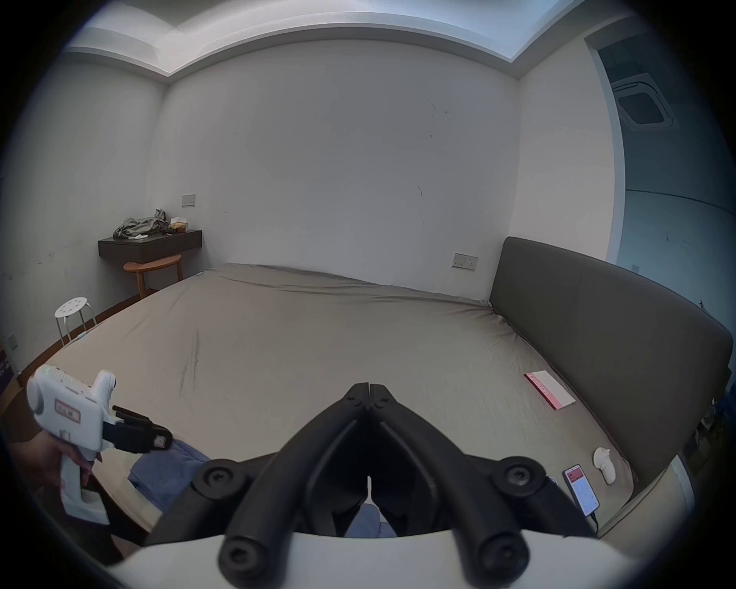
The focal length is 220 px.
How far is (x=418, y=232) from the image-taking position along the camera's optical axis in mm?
1354

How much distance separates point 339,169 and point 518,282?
4.272ft

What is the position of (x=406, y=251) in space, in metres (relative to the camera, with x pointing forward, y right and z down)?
(1.398, 0.253, -0.287)

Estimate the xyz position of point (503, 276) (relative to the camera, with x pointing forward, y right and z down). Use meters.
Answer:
(1.268, 0.905, -0.126)

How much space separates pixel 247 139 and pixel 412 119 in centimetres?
115.5

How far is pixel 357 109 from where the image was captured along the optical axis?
108.0 centimetres

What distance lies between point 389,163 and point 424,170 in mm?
228

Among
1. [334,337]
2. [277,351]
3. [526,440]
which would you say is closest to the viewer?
[526,440]

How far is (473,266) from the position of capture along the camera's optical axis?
140.9 centimetres

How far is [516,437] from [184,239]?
2.101 m

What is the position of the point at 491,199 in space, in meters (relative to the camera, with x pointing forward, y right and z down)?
(1.246, 0.843, -0.649)

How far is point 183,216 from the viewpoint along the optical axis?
1349mm

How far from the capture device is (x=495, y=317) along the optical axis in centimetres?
121.8

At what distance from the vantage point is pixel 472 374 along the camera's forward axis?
670mm

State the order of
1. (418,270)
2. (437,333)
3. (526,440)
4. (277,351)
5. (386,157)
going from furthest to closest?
(418,270) → (386,157) → (437,333) → (277,351) → (526,440)

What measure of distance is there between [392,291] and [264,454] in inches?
45.30

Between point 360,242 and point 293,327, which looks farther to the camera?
point 360,242

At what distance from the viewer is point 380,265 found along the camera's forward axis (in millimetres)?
1437

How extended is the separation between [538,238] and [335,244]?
1274mm

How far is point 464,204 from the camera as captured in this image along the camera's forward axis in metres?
1.272

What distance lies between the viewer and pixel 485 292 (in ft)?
4.813

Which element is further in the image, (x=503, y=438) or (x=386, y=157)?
(x=386, y=157)

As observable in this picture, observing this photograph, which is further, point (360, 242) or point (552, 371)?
point (360, 242)
